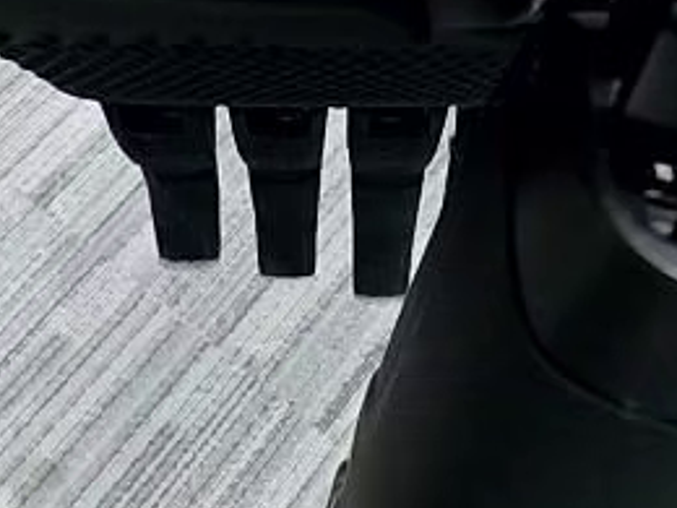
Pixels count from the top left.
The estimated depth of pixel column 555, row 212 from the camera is 2.4 inches.
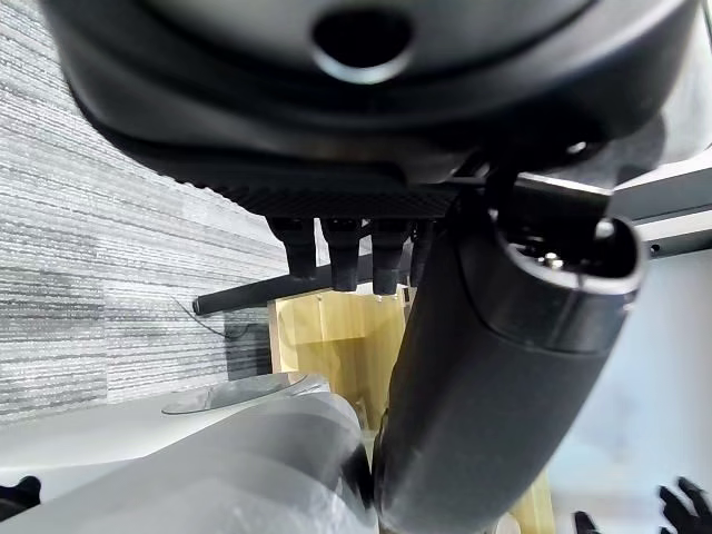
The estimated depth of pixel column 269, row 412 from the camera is 4.5 inches.
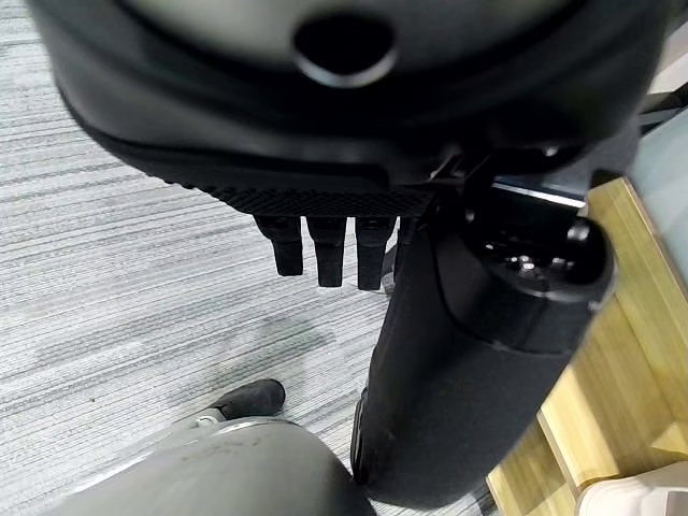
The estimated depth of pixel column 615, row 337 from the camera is 17.3 inches.
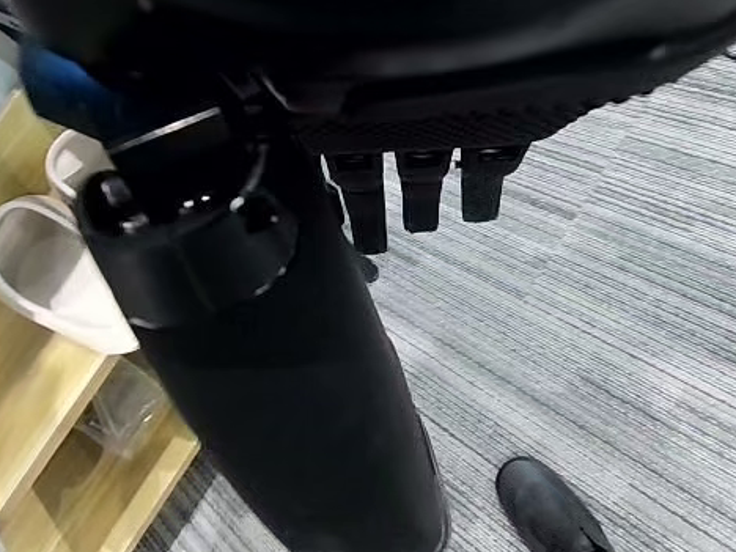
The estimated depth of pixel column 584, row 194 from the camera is 25.5 inches.
